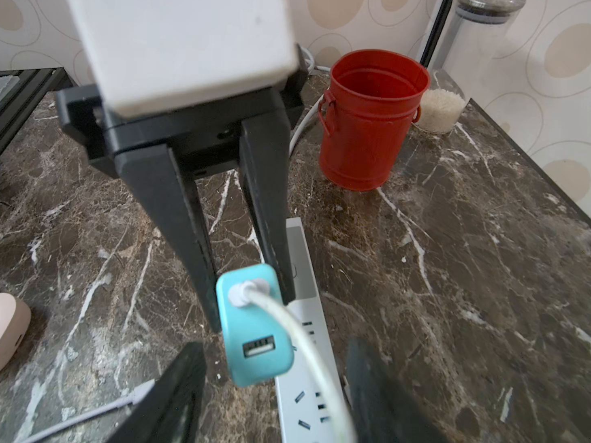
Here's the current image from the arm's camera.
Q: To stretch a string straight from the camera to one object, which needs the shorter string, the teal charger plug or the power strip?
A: The teal charger plug
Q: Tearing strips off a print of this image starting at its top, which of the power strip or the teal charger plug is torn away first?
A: The teal charger plug
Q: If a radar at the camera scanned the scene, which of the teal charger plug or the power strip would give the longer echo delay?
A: The power strip
